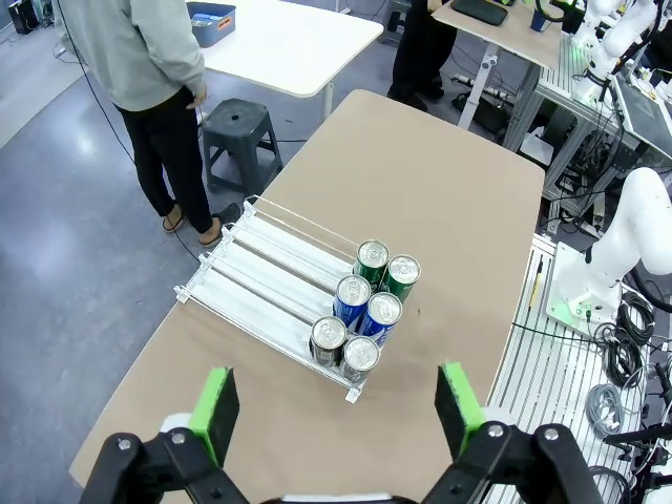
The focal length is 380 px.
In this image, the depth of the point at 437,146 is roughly 93.7 centimeters.
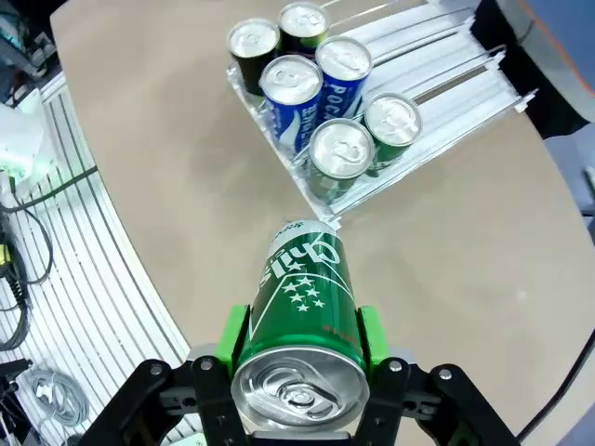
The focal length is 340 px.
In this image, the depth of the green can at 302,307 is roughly 11.5 centimeters.
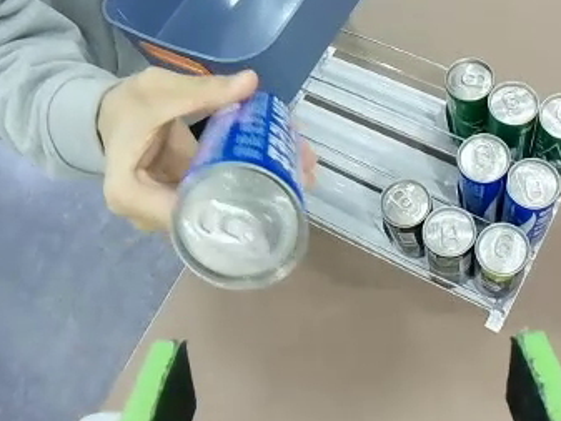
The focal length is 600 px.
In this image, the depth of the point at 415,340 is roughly 65.0 centimeters.
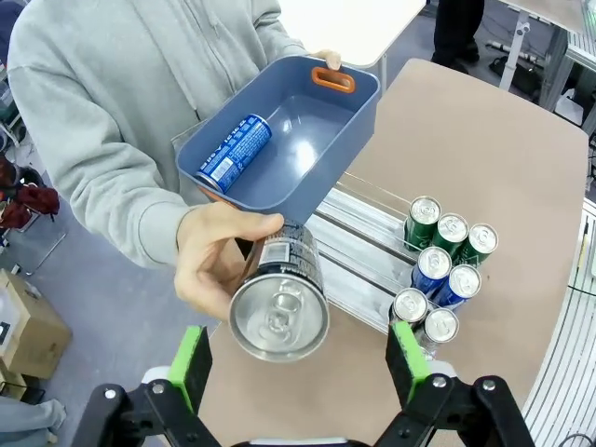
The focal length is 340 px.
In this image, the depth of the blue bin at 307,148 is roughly 52.2 centimeters.
